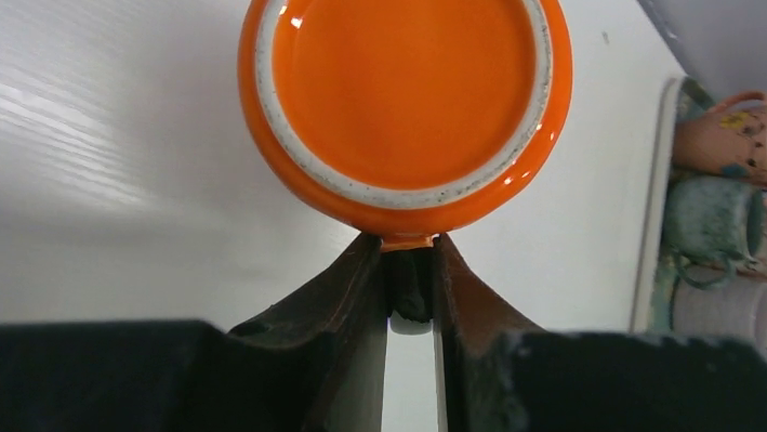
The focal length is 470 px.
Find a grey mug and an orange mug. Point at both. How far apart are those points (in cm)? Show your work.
Grey mug: at (713, 209), depth ≈ 48.7 cm
Orange mug: at (404, 56), depth ≈ 11.1 cm
Gap across the image ≈ 31.1 cm
Depth gap = 48.7 - 11.1 = 37.6 cm
Total distance = sqrt(gap across the image^2 + depth gap^2) = sqrt(31.1^2 + 37.6^2) = 48.8 cm
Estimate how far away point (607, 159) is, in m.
0.46
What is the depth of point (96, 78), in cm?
18.3
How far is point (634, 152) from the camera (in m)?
0.50
